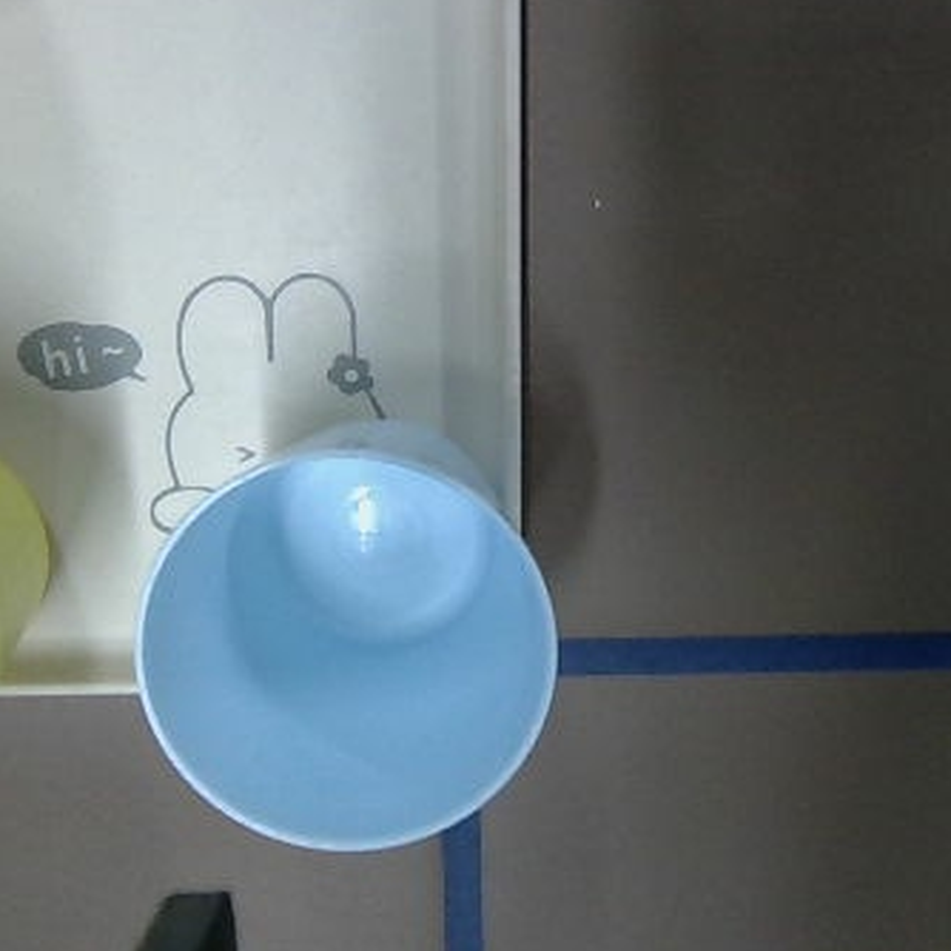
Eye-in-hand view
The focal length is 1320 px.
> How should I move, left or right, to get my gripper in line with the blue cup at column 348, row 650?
left
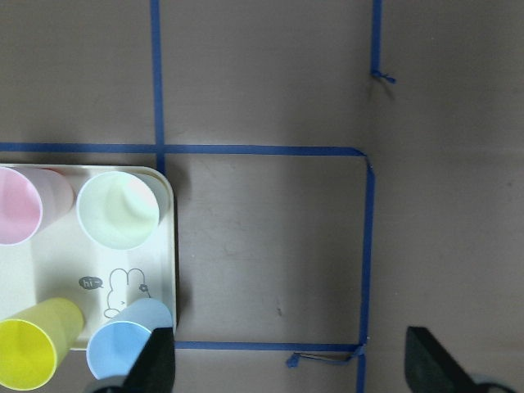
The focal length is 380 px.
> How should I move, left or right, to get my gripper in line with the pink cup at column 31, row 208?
left
